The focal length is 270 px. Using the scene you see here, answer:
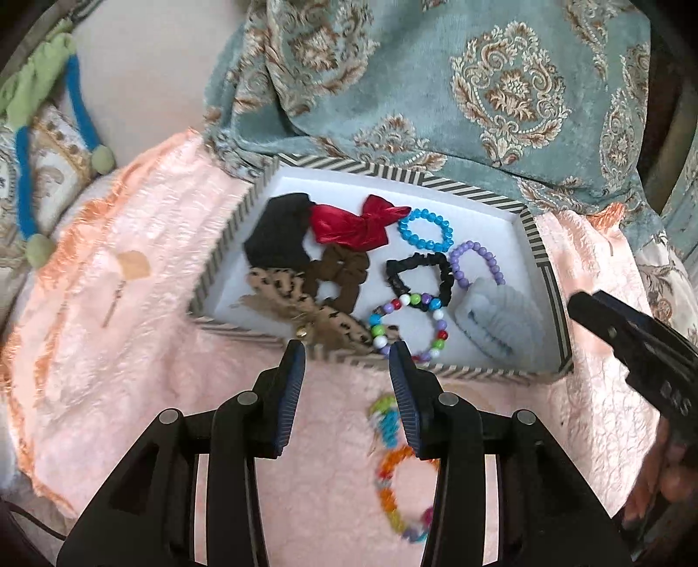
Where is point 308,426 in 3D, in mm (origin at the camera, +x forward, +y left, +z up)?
(172, 27, -100)

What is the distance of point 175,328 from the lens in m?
0.185

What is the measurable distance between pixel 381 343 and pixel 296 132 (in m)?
0.342

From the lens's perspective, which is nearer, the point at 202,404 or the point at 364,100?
the point at 202,404

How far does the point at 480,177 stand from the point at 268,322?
1.151 feet

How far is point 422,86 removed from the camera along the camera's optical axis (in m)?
0.292

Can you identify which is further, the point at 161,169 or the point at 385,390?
the point at 161,169

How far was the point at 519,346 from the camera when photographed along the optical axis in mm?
179

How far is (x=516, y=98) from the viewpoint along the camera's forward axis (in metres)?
0.271

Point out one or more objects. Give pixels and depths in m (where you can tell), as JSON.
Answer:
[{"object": "teal patterned blanket", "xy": [436, 87], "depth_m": 0.290}, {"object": "blue bead bracelet", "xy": [425, 229]}, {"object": "striped-rim tray", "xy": [541, 248], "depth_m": 0.247}, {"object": "multicolour bead bracelet", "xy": [410, 325]}]

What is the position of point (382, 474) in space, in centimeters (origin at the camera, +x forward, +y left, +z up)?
(15.1, -2.6, -13.0)

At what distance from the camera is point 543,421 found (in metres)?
0.169

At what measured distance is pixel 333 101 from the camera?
0.325 m

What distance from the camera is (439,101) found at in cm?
30.0

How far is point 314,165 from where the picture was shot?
30.4 centimetres

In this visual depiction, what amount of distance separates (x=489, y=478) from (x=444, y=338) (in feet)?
0.412

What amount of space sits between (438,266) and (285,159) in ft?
0.720

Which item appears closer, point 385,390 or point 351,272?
point 385,390
